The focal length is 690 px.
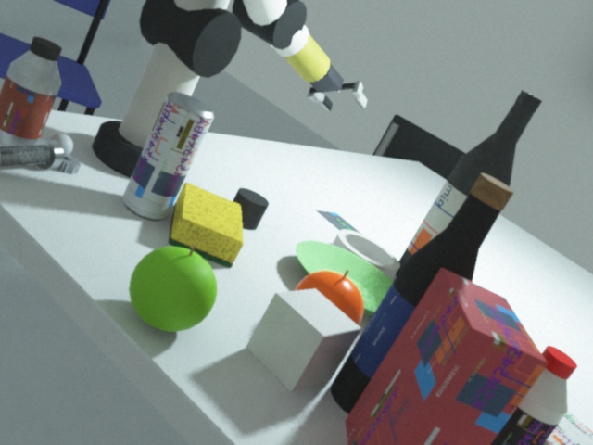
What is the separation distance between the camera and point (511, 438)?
59.4 cm

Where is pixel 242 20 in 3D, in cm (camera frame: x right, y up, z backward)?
(-8.5, 31.8, -109.7)

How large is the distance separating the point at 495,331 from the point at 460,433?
76 millimetres

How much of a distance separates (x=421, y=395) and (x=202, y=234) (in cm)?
32.8

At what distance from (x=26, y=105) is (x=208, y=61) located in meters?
0.205

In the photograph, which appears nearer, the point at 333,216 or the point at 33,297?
the point at 333,216

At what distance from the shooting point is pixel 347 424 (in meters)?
0.575

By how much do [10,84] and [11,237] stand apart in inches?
7.64

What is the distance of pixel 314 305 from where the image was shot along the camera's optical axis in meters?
0.610

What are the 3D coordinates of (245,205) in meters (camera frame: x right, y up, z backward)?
(-0.063, 0.021, -0.853)

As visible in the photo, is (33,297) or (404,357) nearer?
(404,357)

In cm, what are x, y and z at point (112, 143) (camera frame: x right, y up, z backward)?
(-21.7, 9.3, -82.1)

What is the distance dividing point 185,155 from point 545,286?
88.5cm

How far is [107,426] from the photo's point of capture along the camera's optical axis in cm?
167.6

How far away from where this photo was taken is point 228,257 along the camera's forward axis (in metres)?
0.737

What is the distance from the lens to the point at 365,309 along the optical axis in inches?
30.04

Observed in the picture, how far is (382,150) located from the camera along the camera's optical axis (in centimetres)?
251.3

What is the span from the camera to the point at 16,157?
69.0cm

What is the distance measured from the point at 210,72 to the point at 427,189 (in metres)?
0.920

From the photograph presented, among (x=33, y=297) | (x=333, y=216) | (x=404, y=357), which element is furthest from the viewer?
(x=33, y=297)

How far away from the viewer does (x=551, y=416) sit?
584mm

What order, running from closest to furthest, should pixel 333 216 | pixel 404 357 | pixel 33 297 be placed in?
pixel 404 357 → pixel 333 216 → pixel 33 297
